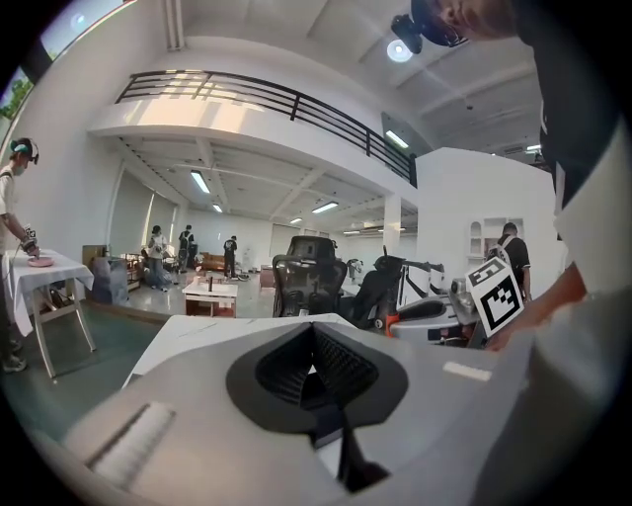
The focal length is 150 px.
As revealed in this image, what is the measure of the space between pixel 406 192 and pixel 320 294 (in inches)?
120.25

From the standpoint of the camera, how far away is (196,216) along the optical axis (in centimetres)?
421.9

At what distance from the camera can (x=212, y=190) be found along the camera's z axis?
372.6 centimetres

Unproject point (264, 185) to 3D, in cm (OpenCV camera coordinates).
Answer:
(-122.7, -164.1, 357.5)

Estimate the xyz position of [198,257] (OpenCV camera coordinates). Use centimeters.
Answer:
(-383.0, 28.7, 436.5)

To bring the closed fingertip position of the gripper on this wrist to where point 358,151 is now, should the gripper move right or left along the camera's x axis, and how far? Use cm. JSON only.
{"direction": "right", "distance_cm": 78.3}

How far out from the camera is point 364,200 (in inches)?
152.31

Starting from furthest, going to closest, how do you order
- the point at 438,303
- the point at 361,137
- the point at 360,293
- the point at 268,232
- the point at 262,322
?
1. the point at 268,232
2. the point at 361,137
3. the point at 360,293
4. the point at 262,322
5. the point at 438,303

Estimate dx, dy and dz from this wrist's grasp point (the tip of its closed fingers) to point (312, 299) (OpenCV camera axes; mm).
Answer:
(-4, 328, 971)

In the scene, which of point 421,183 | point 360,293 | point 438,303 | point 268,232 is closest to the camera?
point 438,303

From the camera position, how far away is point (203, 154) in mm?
1957

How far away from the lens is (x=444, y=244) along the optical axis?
2.305 meters

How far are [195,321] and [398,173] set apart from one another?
4310 mm

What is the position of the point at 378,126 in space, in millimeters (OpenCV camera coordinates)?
(1667, -3052, 2930)

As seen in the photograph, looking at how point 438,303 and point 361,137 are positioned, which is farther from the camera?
point 361,137

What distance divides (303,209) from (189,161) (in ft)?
10.964

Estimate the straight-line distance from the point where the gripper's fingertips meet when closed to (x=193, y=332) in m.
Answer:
0.503

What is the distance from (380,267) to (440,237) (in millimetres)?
2337

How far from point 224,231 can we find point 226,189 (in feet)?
4.860

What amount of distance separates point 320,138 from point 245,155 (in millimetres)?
1389

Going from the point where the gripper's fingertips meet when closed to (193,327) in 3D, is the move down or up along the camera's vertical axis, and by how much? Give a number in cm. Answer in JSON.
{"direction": "down", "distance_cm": 20.9}

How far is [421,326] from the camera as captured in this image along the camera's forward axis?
16.3 cm

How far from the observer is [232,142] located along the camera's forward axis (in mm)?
1930

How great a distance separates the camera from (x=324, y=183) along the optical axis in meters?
3.210

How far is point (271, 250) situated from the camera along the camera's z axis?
521.3cm

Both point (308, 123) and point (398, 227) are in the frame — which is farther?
point (398, 227)
